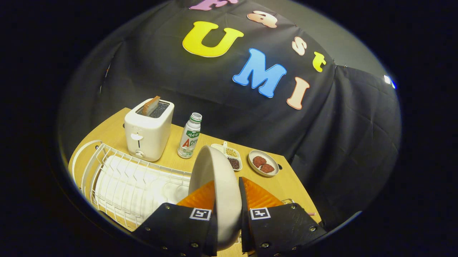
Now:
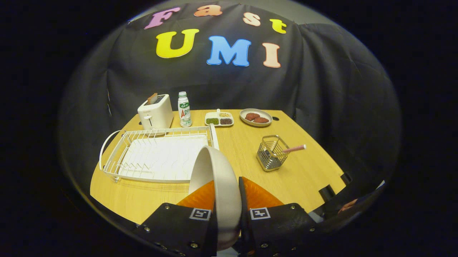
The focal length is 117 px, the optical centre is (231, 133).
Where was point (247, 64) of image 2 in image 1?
[271, 95]
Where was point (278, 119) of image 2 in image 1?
[281, 168]
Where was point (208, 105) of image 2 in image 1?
[212, 129]
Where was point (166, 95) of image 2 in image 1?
[171, 106]
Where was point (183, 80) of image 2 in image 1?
[196, 88]
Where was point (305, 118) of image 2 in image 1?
[300, 166]
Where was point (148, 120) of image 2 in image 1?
[136, 141]
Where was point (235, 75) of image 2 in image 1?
[254, 103]
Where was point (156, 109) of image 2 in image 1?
[153, 130]
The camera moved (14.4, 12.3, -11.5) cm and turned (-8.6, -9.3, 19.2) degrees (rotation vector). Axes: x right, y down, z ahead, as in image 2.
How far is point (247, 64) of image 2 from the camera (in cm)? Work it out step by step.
Same point in image 1: (271, 95)
Lens distortion: too large to triangulate
Depth ≈ 77.9 cm
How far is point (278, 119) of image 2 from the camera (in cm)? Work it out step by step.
Same point in image 1: (281, 168)
Lens distortion: too large to triangulate
Depth ≈ 68.1 cm
